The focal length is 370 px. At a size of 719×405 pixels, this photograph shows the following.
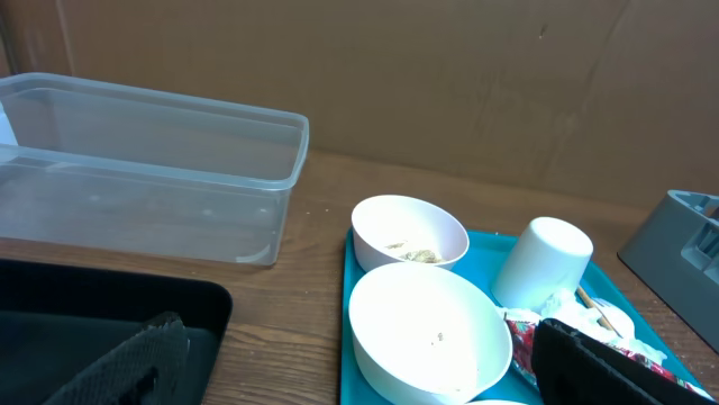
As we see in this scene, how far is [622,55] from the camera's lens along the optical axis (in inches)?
20.95

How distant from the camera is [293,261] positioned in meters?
0.36

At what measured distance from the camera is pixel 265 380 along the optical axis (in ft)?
0.82

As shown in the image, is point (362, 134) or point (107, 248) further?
point (362, 134)

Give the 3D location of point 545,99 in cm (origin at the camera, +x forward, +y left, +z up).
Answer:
(56.6, -28.9, 16.3)

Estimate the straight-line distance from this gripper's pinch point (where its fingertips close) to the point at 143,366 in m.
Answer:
0.05

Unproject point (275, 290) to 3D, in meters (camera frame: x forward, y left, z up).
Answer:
(0.325, 0.075, -0.077)

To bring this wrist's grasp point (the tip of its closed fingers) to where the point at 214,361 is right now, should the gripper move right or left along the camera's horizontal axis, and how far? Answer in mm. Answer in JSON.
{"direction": "left", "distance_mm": 101}

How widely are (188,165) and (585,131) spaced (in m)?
0.60

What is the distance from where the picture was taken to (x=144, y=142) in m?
0.43

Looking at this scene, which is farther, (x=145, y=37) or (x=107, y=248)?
(x=145, y=37)

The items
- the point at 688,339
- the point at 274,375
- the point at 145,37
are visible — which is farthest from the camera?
the point at 145,37

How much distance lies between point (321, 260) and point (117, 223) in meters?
0.18

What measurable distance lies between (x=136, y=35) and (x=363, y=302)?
20.15 inches

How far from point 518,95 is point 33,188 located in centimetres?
59.5

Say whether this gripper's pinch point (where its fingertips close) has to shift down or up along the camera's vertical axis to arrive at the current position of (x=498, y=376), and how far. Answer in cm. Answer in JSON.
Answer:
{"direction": "down", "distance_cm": 7.8}

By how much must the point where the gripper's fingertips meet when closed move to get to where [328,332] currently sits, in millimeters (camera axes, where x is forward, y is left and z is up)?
(202, 25, -71)

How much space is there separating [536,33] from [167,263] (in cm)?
55.1

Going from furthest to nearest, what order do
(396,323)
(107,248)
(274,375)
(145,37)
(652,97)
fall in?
(652,97) > (145,37) > (107,248) > (396,323) > (274,375)

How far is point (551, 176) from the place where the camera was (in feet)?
2.09

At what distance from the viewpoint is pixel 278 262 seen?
0.36 meters

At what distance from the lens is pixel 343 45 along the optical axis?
525 mm

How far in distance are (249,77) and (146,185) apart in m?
0.32

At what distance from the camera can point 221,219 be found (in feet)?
1.02

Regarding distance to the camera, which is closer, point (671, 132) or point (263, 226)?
point (263, 226)

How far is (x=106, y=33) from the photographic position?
0.52 m

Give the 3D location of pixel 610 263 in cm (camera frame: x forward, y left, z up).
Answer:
(47.1, -32.6, -7.8)
